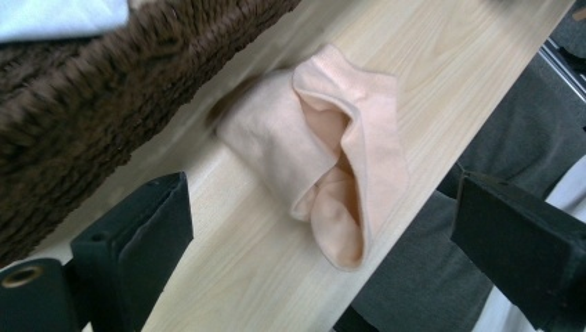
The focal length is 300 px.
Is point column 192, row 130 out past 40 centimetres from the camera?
Nope
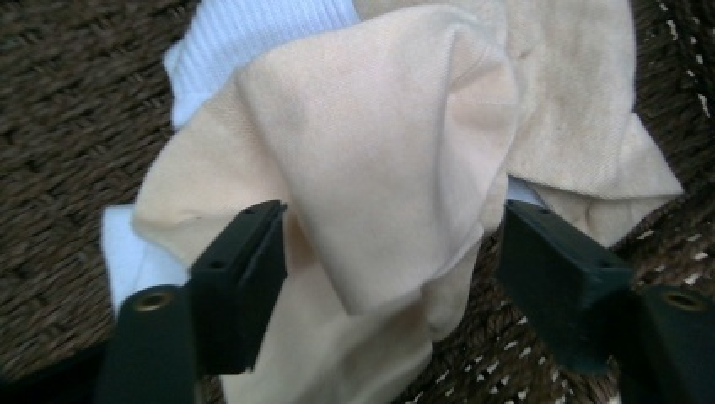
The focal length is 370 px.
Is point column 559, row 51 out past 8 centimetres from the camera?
Yep
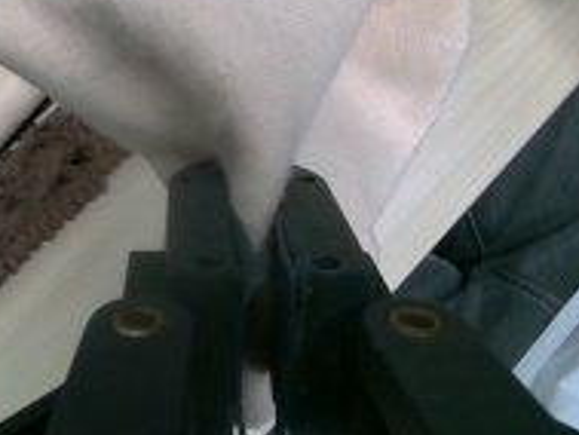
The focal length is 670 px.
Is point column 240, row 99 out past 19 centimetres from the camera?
Nope
